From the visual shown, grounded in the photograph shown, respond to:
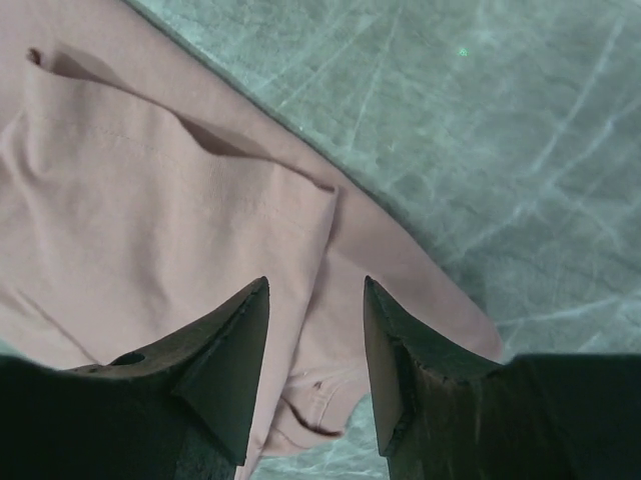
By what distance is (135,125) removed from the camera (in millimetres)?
172

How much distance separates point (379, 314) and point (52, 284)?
0.627ft

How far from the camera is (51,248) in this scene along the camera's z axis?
0.639ft

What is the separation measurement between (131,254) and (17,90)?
3.29 inches

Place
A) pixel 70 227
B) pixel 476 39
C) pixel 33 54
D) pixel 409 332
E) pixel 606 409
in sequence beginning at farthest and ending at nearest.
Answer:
pixel 70 227, pixel 33 54, pixel 476 39, pixel 409 332, pixel 606 409

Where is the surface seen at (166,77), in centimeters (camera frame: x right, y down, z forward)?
(-6.6, -6.5, 15.9)

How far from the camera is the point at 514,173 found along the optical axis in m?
0.160

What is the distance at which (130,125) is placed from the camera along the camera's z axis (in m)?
0.173

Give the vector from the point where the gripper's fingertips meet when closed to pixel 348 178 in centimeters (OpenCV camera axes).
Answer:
(1.4, -4.5, 2.5)

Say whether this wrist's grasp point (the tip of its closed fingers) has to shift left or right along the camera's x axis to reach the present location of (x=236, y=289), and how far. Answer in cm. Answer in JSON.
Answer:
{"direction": "left", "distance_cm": 4.0}

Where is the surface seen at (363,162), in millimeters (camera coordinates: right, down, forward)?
(15, -32, 168)

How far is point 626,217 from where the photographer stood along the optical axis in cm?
16.3

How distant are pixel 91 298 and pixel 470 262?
19.6 cm

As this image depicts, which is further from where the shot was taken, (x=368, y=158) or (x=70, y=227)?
(x=70, y=227)

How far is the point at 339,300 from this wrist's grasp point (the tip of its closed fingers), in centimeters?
5.6

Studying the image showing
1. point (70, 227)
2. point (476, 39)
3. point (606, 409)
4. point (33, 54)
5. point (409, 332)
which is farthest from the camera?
point (70, 227)

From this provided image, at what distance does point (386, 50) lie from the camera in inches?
5.65

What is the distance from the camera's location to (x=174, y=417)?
0.202 feet

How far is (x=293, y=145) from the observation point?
16.6cm

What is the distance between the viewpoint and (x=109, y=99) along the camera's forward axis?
167 millimetres

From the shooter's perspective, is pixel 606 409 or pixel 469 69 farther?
pixel 469 69

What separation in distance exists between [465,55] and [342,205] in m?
0.075

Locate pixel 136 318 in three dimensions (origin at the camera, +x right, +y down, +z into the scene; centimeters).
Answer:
(-10.4, 4.4, 21.3)

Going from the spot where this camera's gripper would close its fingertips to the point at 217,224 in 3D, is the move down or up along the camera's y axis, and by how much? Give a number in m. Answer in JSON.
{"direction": "up", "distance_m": 0.025}

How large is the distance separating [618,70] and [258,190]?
0.143 m

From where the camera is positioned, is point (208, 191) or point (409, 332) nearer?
point (409, 332)

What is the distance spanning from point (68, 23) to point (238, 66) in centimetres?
6.8
